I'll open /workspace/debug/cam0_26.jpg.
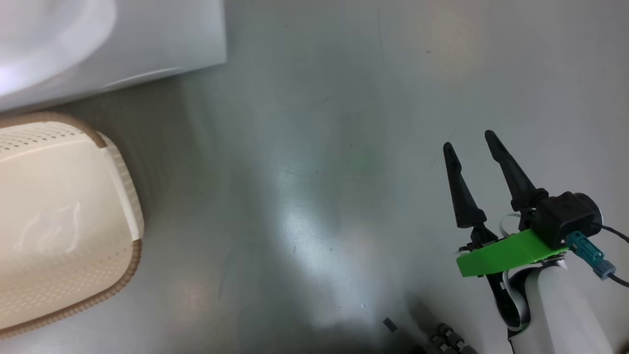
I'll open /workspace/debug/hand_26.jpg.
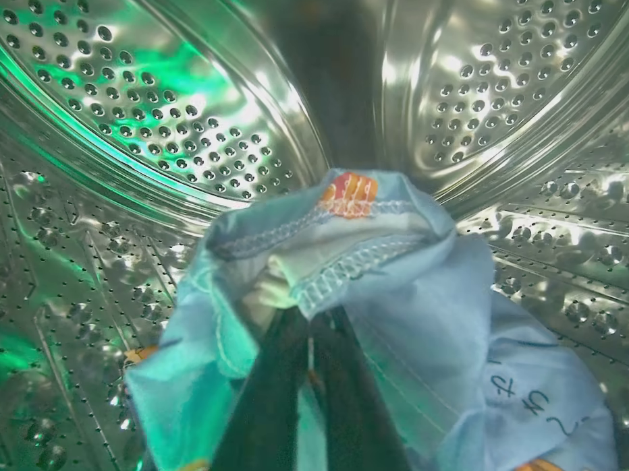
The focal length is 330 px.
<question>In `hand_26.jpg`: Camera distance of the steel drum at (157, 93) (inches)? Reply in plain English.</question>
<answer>The camera sees the steel drum at (157, 93) at a depth of 10.3 inches.</answer>
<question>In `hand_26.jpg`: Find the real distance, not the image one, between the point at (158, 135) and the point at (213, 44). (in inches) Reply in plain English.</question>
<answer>The point at (158, 135) and the point at (213, 44) are 3.8 inches apart.</answer>
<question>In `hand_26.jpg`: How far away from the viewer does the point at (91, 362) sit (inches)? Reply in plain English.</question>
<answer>The camera is separated from the point at (91, 362) by 8.8 inches.</answer>
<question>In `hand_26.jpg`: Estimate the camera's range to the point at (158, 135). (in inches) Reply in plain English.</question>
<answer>The distance between the lens and the point at (158, 135) is 11.2 inches.</answer>
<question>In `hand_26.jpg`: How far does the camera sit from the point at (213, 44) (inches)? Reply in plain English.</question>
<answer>The camera is separated from the point at (213, 44) by 9.3 inches.</answer>
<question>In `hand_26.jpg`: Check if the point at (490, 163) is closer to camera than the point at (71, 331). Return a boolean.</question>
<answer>False</answer>
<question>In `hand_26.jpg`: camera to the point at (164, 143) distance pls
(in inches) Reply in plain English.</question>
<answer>The distance from the camera to the point at (164, 143) is 11.4 inches.</answer>
